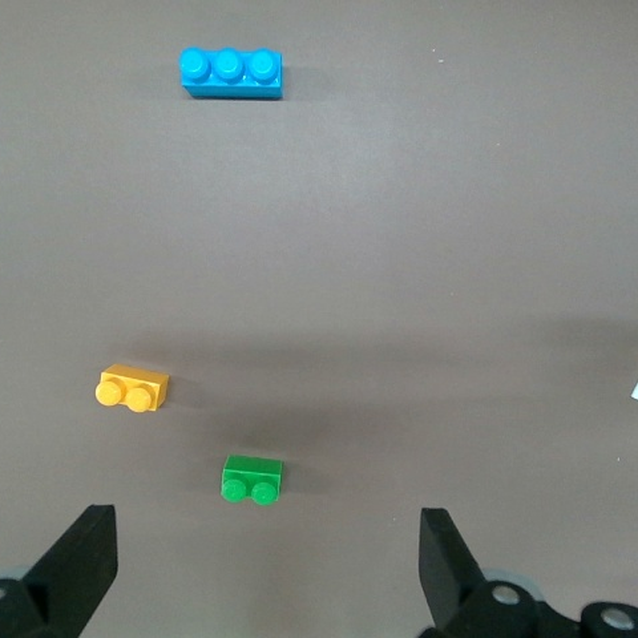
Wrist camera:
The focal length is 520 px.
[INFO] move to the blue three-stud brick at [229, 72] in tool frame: left: 5.7 cm / up: 26.3 cm / forward: 32.4 cm
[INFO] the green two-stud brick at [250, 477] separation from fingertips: 40.2 cm
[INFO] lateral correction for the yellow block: left
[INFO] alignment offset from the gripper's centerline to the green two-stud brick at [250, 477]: left: 4.7 cm / down: 13.5 cm
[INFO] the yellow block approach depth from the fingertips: 35.7 cm
